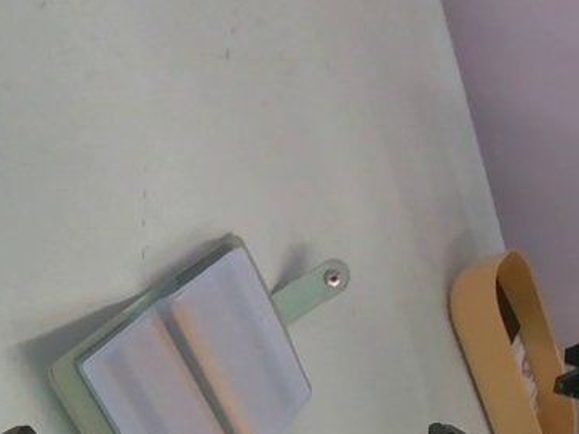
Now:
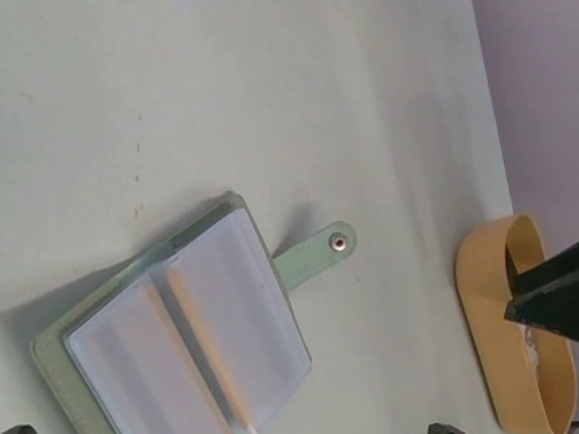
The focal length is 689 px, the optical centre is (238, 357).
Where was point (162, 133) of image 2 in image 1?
[165, 182]
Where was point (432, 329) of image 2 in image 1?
[429, 360]
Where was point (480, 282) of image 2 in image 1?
[475, 316]
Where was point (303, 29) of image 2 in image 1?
[294, 86]
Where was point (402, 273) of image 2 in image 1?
[397, 307]
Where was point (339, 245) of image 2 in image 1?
[334, 281]
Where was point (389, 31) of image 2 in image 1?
[376, 85]
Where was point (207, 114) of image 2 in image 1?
[206, 164]
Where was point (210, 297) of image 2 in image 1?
[212, 328]
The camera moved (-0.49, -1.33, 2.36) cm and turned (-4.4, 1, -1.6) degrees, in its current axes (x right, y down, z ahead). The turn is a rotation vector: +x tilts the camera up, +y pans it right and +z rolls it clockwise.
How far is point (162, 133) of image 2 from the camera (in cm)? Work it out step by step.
Match in image 1: (165, 182)
Lens distortion: small
Without the rotation = (165, 182) rotated by (4.4, -1, 1.6) degrees = (157, 122)
Disparity in y = 122 - 133 = -11 px
Pixels from centre = 122 - 357 = -235 px
Depth = (focal length * move down - pixels from centre * move ahead) / disparity = (689 * (-1.33) - (-235) * 2.36) / (-11) = (-916.37 - (-554.6)) / (-11) = -361.77 / (-11) = 32.9 cm
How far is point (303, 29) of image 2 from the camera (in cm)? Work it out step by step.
Match in image 1: (294, 86)
Lens distortion: small
Without the rotation = (294, 86) rotated by (4.4, -1, 1.6) degrees = (292, 25)
Disparity in x = 292 - 303 = -11 px
Pixels from centre = 292 - 238 = 54 px
Depth = (focal length * move right - pixels from centre * move ahead) / disparity = (689 * (-0.49) - 54 * 2.36) / (-11) = (-337.61 - 127.44) / (-11) = -465.05 / (-11) = 42.3 cm
